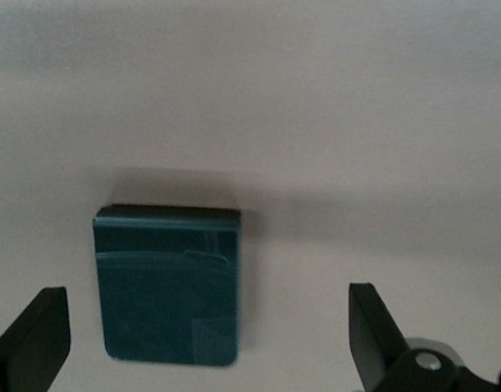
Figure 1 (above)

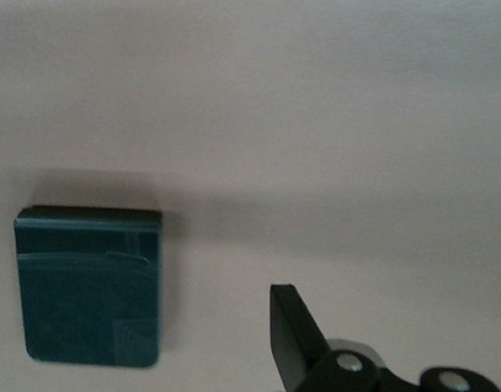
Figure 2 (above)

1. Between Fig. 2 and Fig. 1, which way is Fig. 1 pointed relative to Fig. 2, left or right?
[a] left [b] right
[a]
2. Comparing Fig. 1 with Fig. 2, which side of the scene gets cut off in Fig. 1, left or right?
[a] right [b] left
[a]
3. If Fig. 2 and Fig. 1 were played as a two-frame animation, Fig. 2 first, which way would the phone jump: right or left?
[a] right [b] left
[a]
